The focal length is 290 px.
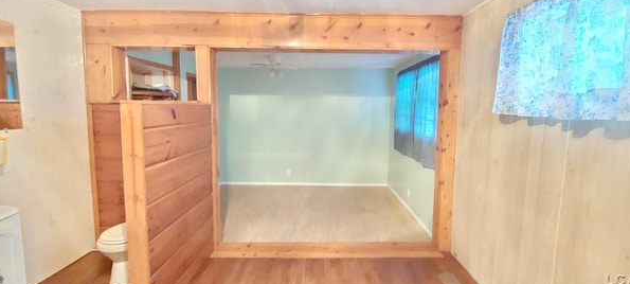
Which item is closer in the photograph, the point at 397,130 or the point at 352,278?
the point at 352,278

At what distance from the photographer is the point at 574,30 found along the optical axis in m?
1.34

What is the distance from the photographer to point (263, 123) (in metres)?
5.58

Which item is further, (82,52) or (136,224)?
(82,52)

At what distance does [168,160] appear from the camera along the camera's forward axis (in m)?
2.01

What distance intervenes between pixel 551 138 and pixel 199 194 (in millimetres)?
2493

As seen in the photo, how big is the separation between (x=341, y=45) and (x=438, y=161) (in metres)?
1.44

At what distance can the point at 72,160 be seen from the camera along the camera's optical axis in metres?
2.51

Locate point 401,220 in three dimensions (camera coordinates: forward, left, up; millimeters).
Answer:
(3820, -1131, -1026)

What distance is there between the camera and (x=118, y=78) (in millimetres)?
2688

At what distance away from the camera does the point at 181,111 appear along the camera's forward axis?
7.04 feet

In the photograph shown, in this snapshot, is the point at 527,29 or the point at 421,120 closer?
the point at 527,29

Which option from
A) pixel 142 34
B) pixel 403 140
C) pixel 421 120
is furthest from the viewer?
pixel 403 140

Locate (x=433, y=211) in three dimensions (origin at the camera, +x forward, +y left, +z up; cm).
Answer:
(292, -118, -69)

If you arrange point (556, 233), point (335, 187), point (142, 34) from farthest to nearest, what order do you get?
point (335, 187) → point (142, 34) → point (556, 233)

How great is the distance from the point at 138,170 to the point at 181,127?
19.8 inches

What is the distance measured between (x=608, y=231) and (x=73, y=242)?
3.62 meters

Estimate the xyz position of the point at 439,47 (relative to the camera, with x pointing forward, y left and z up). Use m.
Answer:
(2.63, -1.13, 0.86)

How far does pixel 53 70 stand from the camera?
232 centimetres

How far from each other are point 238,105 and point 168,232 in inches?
149

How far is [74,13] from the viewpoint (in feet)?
8.17

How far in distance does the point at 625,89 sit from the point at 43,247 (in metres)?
3.64

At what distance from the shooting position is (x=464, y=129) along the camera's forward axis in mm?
2556
